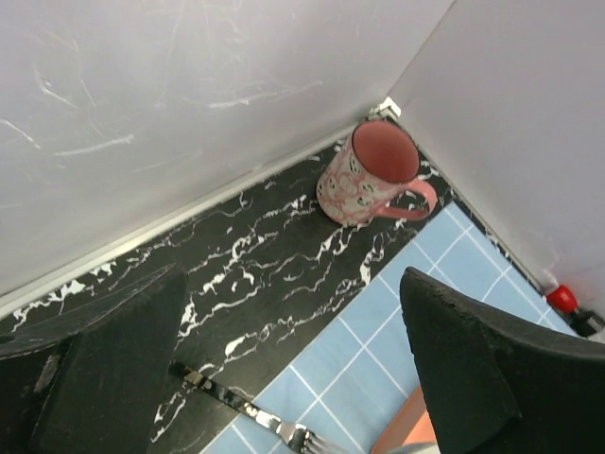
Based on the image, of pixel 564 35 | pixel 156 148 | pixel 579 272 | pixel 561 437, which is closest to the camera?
pixel 561 437

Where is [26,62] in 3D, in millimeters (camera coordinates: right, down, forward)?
(-148, -92, 201)

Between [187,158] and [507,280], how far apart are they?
1.565 ft

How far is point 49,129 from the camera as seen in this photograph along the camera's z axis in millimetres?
247

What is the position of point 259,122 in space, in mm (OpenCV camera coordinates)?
(-41, -121, 419)

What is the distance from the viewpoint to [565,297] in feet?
1.778

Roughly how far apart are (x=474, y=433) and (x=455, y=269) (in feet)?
1.551

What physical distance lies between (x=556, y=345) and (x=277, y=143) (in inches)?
17.46

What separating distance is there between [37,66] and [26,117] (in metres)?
0.038

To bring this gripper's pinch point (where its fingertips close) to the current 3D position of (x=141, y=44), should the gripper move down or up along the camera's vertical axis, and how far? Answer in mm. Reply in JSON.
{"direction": "up", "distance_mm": 138}

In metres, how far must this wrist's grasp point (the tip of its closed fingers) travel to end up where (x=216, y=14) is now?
0.205

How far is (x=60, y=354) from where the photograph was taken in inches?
2.83

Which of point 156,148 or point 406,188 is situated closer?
point 156,148

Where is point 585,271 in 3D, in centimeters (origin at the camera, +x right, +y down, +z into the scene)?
(41.5, 6.0, 52.5)

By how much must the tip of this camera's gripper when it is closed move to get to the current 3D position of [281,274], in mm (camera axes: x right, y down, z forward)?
(-15, 34, 292)

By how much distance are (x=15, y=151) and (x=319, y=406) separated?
0.352m

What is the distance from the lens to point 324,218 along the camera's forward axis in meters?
0.492

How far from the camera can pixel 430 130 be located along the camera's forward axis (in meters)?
0.589

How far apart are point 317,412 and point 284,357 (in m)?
0.066

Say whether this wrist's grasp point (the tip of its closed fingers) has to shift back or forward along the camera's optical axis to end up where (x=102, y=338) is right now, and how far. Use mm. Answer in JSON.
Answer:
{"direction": "back", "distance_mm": 62}

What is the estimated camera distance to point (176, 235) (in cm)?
42.3

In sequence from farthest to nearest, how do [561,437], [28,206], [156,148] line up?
[156,148] > [28,206] > [561,437]

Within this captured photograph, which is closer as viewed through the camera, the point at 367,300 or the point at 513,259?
the point at 367,300

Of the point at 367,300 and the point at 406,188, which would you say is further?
the point at 367,300

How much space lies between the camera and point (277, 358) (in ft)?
1.313

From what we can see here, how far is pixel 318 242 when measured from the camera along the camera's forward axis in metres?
0.474

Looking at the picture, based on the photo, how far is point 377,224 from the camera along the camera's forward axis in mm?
514
